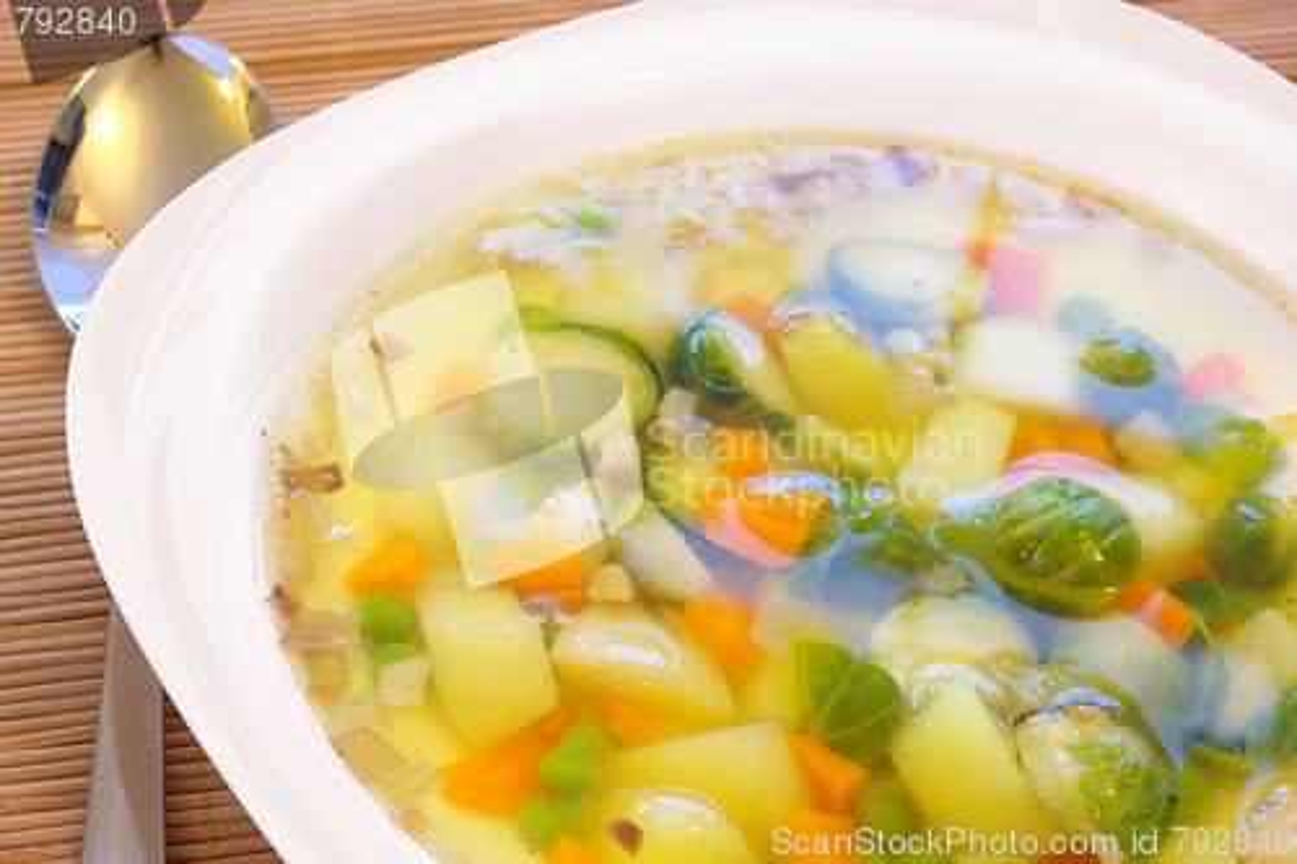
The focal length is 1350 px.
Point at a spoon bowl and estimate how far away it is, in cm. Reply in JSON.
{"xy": [136, 154], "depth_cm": 25.8}
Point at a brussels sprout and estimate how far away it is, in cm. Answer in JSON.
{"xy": [1101, 771], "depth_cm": 18.2}
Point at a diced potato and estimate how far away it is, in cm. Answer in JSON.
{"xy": [725, 774], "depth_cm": 19.1}
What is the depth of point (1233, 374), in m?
0.23
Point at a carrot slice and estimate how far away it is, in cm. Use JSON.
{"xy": [761, 522], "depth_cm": 20.9}
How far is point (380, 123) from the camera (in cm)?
22.3
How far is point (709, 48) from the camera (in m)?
0.24
